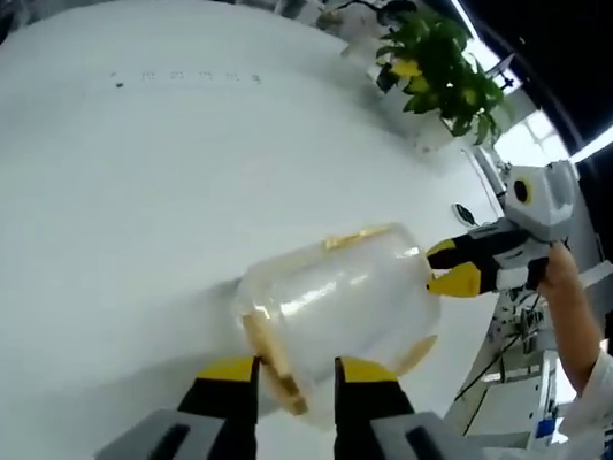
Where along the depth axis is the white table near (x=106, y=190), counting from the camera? 156 mm
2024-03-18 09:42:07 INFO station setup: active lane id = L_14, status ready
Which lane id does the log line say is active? The active lane id is L_14.
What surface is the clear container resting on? It is resting on a smooth white tabletop.
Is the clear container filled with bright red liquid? No, there is no red liquid in it.
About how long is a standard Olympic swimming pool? 50 metres
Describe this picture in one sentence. A clear plastic container with strips of tan tape lies on a white table between black and yellow gripper fingers, with another gripper held by a person at the right and a leafy plant behind.
